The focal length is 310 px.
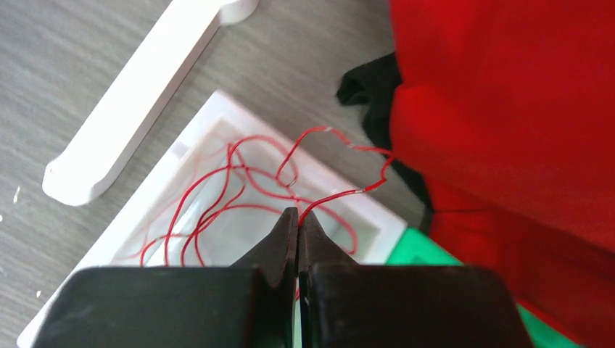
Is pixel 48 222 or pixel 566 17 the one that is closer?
pixel 566 17

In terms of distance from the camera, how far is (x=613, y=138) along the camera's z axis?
7.9cm

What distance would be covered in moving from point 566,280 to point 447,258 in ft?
0.178

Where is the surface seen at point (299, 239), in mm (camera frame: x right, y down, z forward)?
(-2, 21, 105)

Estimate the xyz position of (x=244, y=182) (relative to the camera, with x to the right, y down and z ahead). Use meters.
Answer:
(-0.043, 0.003, 0.226)

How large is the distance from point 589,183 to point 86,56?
0.943ft

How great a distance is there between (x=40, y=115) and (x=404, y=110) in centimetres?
24.4

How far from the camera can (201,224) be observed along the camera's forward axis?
218mm

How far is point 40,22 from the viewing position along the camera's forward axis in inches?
8.66

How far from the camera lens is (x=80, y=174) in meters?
0.192

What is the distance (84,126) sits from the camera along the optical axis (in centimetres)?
19.8

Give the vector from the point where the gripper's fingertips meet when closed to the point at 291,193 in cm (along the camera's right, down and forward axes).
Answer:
(-0.6, -0.6, 7.9)

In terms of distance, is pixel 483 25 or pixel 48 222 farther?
pixel 48 222

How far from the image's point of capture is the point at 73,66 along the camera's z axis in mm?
220

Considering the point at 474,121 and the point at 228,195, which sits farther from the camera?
the point at 228,195

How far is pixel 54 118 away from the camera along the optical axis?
0.215 meters

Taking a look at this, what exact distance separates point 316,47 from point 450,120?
14.4cm

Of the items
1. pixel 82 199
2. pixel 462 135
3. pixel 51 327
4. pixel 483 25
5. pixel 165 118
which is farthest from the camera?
pixel 165 118

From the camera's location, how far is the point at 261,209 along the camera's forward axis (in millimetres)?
227

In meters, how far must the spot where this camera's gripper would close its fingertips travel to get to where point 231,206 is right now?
0.086

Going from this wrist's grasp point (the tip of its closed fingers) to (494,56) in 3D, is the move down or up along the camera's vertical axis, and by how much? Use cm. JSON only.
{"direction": "up", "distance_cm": 6.0}

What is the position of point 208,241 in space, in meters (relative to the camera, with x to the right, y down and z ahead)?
(-0.066, 0.044, 0.218)

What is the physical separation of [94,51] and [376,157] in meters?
0.223

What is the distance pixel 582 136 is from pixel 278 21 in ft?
0.720

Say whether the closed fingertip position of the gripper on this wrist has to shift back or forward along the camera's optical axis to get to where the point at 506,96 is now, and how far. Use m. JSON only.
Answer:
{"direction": "back", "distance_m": 0.043}

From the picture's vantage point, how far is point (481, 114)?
12.1 centimetres

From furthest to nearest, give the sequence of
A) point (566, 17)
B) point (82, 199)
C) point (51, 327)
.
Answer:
point (82, 199) > point (566, 17) > point (51, 327)
